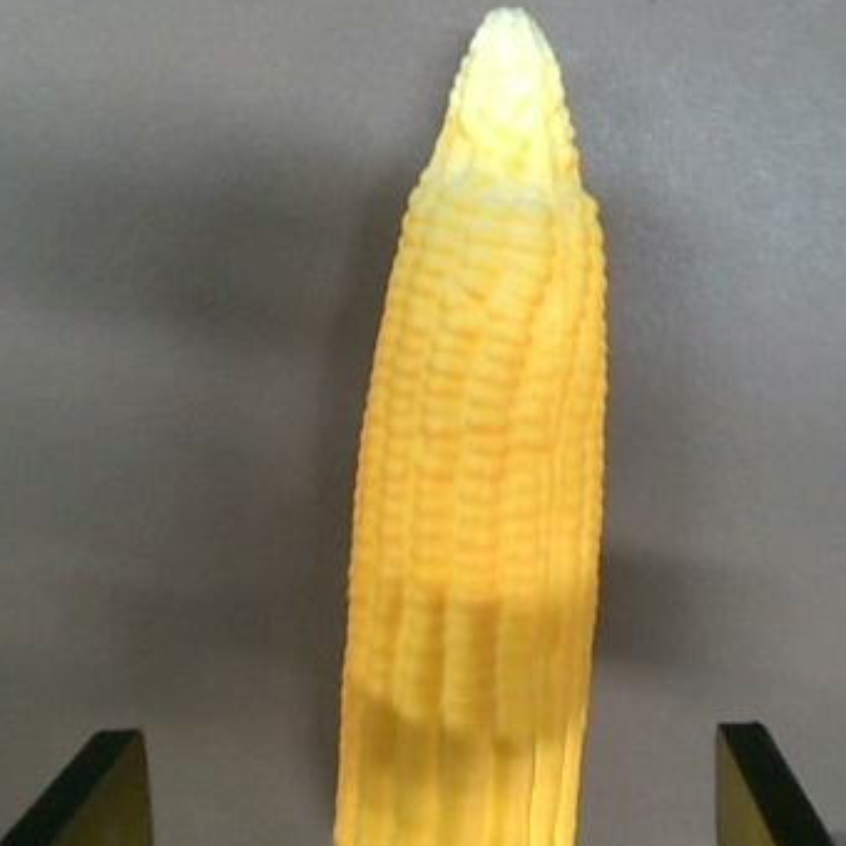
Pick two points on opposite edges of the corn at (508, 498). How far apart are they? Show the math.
Actual size ≈ 4.3 cm
Edge pixels: (357, 489), (601, 504)
Size in pixels = sqrt((601 - 357)^2 + (504 - 489)^2) = 244 px
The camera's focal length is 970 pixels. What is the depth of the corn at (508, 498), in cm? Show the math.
Depth = focal length * actual size / size in pixels = 970 * 4.3 / 244 = 17.1 cm
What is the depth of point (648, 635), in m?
0.21
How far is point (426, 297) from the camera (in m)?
0.16
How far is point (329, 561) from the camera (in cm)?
20.7
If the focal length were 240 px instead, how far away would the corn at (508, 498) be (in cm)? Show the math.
Depth = focal length * actual size / size in pixels = 240 * 4.3 / 244 = 4.2 cm
